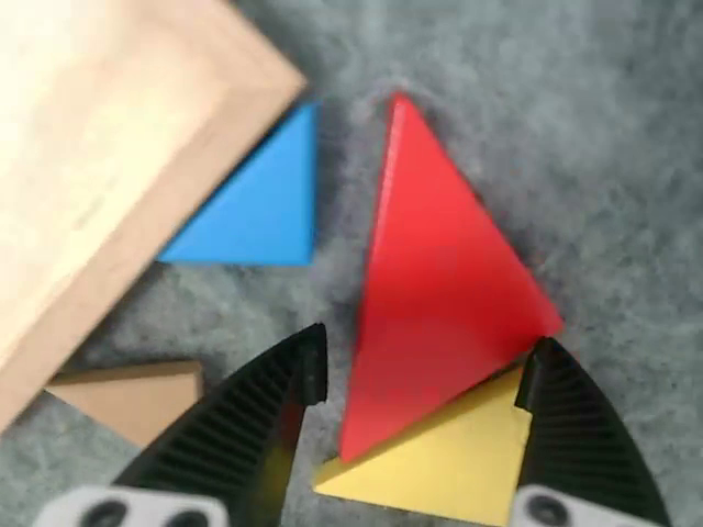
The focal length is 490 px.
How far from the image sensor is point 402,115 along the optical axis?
102 millimetres

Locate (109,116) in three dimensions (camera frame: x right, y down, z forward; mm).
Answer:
(-52, -30, 101)

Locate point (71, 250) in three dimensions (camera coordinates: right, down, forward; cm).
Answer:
(-6.5, -0.3, 11.1)

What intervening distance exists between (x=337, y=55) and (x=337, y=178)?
0.083 feet

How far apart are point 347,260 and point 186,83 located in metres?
0.052

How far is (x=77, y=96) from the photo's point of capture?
0.327 ft

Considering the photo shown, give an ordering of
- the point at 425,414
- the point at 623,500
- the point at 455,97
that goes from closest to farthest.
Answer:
the point at 623,500, the point at 455,97, the point at 425,414

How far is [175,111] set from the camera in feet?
0.330

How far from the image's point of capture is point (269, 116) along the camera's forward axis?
96 millimetres

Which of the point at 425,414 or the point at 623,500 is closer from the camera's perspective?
the point at 623,500

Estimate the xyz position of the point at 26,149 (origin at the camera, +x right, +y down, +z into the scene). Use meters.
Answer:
(-0.070, -0.024, 0.103)

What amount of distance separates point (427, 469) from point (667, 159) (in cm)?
9.7

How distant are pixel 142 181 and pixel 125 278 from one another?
0.83 inches

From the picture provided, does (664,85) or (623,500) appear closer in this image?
(623,500)

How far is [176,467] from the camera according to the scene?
0.269ft

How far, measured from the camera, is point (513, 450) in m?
0.132

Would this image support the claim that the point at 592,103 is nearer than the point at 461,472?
Yes

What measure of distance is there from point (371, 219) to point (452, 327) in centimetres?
3.2

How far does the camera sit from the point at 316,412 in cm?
13.6

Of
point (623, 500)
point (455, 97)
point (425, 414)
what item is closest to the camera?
point (623, 500)

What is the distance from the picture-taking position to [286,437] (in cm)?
9.9

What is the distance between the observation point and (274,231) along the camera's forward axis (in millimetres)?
105

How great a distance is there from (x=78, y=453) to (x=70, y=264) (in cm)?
5.7
